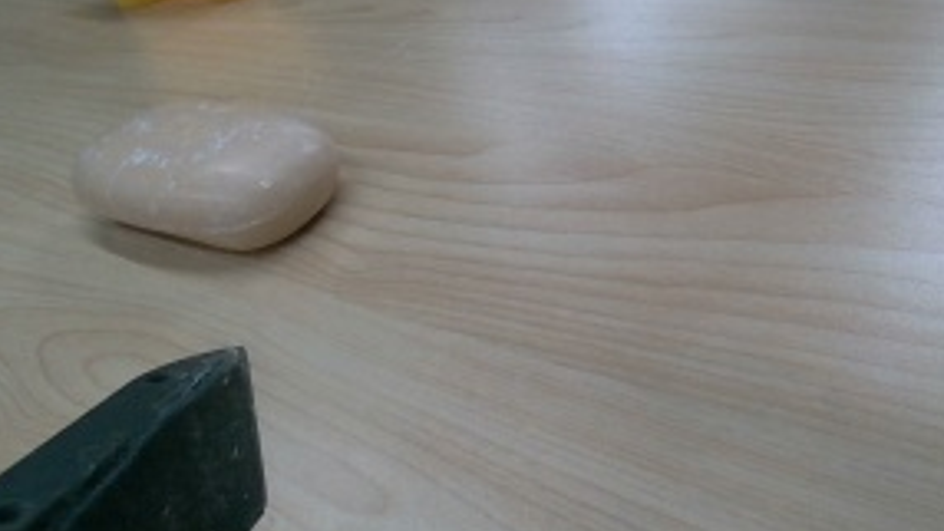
### how big is the soap bar near x=212, y=173 lengthwise
(Unit: centimetres)
8.1 cm

### what is distance of the soap bar near x=212, y=173 to the camera
(Unit: centimetres)
20.5 cm

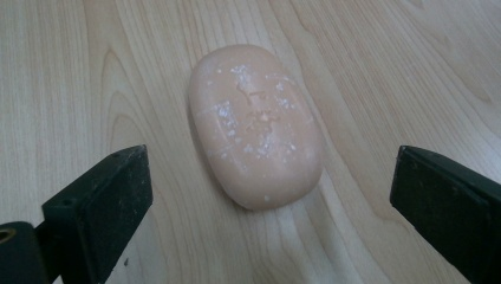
### what is distance of the soap bar near x=258, y=130 to the camera
(Unit: centimetres)
11.9 cm

